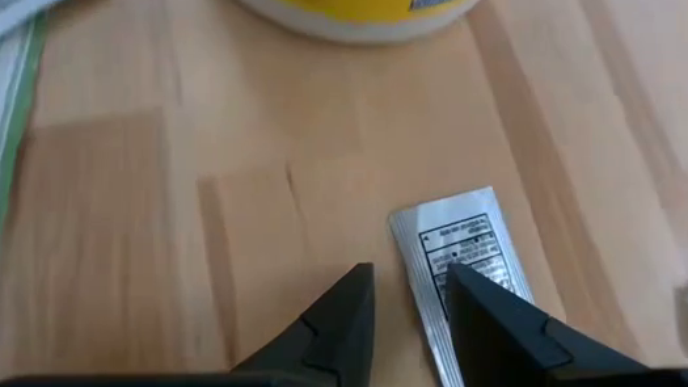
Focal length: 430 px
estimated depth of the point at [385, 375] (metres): 0.102
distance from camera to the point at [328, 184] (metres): 0.113
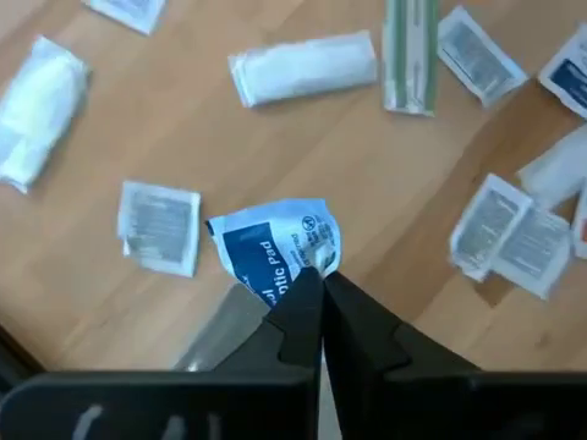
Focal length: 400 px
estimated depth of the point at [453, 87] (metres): 0.253
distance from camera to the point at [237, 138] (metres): 0.246
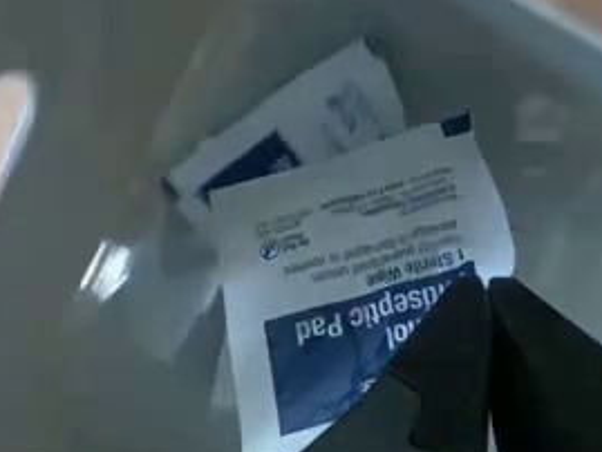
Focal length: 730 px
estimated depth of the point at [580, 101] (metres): 0.143
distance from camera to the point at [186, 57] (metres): 0.147
